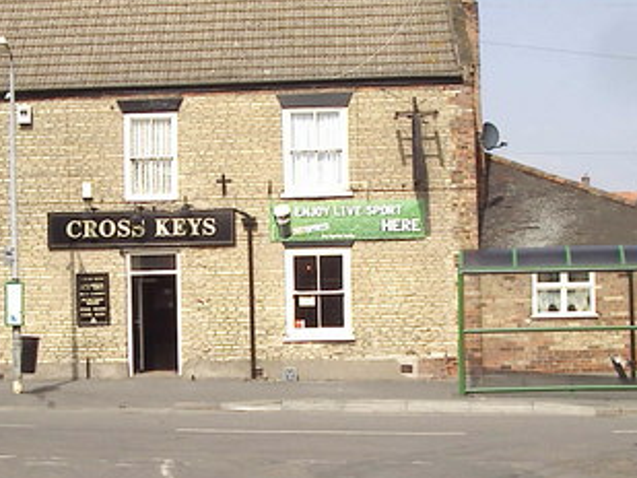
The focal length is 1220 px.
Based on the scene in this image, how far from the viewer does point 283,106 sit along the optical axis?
91.6 ft

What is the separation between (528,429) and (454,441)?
6.78ft

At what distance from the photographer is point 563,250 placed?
82.4 feet

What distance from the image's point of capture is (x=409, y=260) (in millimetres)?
27442

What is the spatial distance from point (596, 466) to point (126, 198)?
1524cm

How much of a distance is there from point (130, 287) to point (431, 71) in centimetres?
835

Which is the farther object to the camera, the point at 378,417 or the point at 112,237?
the point at 112,237

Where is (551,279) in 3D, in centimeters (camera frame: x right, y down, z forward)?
(531, 92, 2809)

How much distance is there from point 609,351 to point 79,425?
13.3 metres

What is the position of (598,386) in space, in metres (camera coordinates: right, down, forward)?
(5.70, 3.01, 24.99)

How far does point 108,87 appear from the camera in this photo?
92.0 ft

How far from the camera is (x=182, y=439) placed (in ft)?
57.8

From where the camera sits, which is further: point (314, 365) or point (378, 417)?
point (314, 365)

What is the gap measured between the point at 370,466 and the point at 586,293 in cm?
1409

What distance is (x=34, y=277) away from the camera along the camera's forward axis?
27.5 m

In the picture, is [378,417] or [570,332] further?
[570,332]

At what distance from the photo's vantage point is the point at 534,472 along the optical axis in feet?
48.8

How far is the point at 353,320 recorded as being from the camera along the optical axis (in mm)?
27374

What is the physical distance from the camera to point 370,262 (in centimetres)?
2741

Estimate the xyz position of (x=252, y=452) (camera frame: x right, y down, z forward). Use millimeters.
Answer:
(-886, 2866, 16304)

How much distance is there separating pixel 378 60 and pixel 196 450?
13778 mm
